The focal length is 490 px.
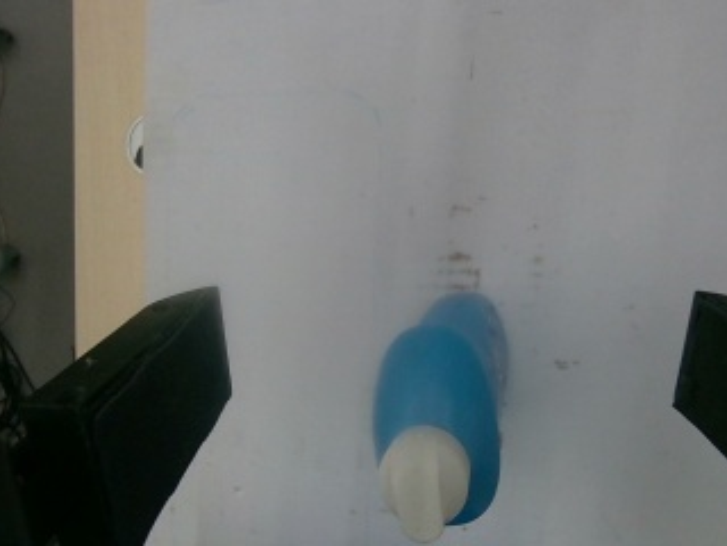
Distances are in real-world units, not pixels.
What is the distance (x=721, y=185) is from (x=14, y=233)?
1.593m

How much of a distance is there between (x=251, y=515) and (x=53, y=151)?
1.273 meters

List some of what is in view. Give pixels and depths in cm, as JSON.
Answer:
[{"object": "bottle", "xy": [444, 422], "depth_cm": 18.4}]

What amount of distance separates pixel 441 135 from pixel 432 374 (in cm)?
20.4

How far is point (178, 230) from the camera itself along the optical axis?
41.4 centimetres

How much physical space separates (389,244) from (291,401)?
0.148 metres

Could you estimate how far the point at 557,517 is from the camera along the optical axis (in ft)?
1.118

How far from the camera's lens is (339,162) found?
1.212 feet

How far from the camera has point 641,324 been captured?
1.033 feet

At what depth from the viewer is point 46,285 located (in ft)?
4.482

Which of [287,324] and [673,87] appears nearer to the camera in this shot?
[673,87]

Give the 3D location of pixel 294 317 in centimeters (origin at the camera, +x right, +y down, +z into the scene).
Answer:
(-5.3, 3.5, 39.0)

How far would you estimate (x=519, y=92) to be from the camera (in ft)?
1.076

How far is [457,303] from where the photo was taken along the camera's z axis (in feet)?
0.996

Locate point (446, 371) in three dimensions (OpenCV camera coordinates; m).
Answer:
(0.034, 0.040, 0.197)

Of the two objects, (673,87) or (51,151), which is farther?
(51,151)

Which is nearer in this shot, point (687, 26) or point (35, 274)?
point (687, 26)

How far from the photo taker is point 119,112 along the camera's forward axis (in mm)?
438
